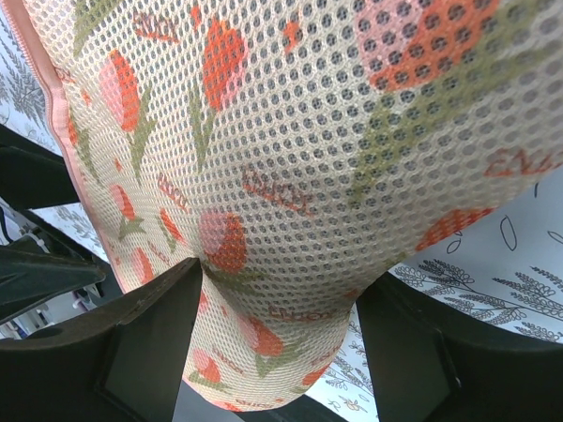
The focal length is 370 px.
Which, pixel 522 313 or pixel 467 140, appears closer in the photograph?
pixel 467 140

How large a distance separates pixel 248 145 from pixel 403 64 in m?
0.042

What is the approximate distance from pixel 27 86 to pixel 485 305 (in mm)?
347

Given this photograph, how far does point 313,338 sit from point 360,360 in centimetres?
8.7

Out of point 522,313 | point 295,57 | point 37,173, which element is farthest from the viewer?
point 37,173

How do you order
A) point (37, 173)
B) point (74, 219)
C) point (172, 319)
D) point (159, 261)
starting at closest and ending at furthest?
1. point (172, 319)
2. point (159, 261)
3. point (37, 173)
4. point (74, 219)

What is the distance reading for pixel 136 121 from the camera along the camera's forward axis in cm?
13.1

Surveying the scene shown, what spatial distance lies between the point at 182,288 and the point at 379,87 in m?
0.088

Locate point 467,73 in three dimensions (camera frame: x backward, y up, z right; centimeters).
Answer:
(-6.4, 2.4, 3.2)

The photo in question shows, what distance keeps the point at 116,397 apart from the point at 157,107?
0.280 feet

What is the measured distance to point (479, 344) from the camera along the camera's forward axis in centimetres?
6.3

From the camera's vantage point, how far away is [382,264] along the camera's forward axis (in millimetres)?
98

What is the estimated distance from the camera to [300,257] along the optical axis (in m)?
0.102

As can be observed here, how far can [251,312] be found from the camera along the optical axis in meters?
0.132

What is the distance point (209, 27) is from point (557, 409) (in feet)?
0.327

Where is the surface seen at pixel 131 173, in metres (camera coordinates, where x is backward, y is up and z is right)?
(-0.153, 0.016, -0.062)

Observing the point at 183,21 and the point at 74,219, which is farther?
the point at 74,219

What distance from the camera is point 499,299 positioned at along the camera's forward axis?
0.445 feet

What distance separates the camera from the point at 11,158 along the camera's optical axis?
0.218 meters

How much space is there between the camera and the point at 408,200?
0.080 metres

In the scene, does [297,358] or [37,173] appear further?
[37,173]

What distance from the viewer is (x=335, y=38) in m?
0.073

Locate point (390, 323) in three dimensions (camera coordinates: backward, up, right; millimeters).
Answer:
(-100, -31, 30)
